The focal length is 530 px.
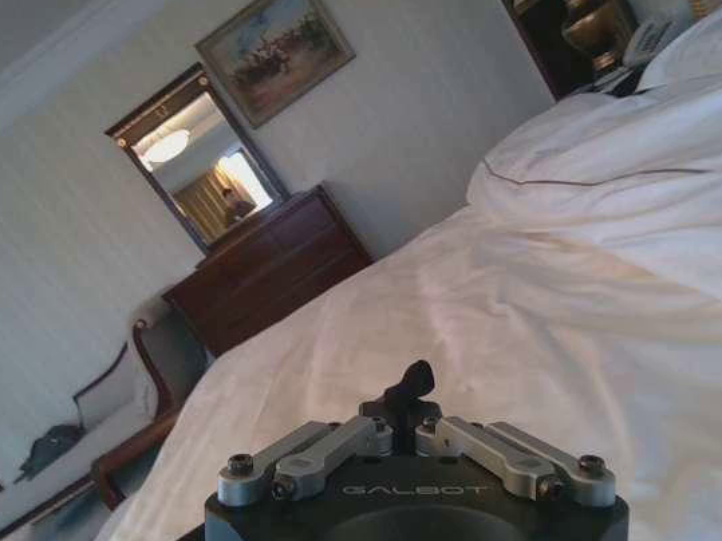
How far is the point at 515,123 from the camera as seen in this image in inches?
134.76

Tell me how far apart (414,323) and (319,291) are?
2229 mm

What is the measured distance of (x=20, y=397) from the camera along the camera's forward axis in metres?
3.709

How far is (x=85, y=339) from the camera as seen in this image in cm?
364.3

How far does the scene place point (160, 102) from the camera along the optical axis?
10.780 feet

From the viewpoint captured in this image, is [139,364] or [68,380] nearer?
[139,364]

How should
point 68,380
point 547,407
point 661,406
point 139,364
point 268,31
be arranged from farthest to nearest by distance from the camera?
point 68,380 → point 268,31 → point 139,364 → point 547,407 → point 661,406

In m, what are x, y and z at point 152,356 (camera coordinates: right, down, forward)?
(-1.172, 0.488, 2.952)

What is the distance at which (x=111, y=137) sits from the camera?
10.872 feet

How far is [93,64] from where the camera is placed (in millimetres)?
3289

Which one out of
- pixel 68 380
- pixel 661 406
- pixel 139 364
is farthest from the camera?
pixel 68 380

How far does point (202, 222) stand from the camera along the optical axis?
3.475 m

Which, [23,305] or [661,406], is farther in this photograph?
[23,305]

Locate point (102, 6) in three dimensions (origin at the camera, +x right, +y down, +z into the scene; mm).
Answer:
(-1529, -1567, 3181)

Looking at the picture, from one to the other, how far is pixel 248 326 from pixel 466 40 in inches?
88.00

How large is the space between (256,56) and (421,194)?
1348mm

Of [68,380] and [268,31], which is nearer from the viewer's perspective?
[268,31]

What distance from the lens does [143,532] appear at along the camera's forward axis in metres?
0.876

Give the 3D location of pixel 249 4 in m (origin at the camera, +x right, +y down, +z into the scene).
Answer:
(-0.673, -1.614, 3.250)

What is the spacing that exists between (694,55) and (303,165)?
97.23 inches

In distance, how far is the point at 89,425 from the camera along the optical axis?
3.656 meters

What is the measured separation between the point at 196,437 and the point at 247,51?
2764 millimetres

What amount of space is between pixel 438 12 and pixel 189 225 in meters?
2.074
